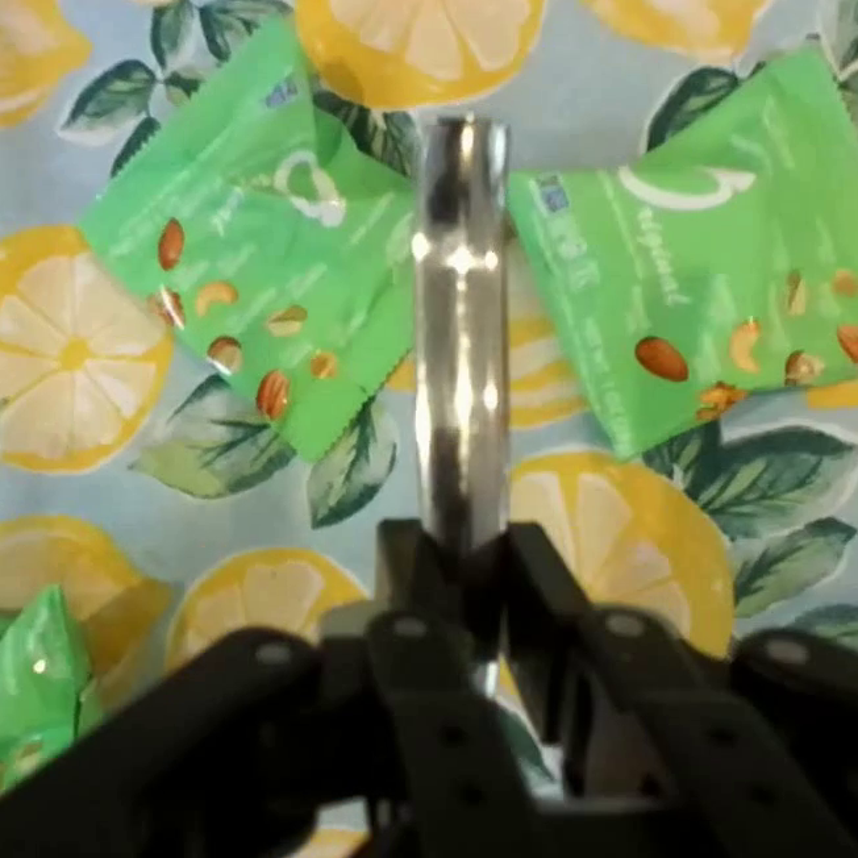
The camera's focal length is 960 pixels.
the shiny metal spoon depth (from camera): 15.7 centimeters
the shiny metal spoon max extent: 7.2 centimeters
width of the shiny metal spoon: 1.5 centimeters
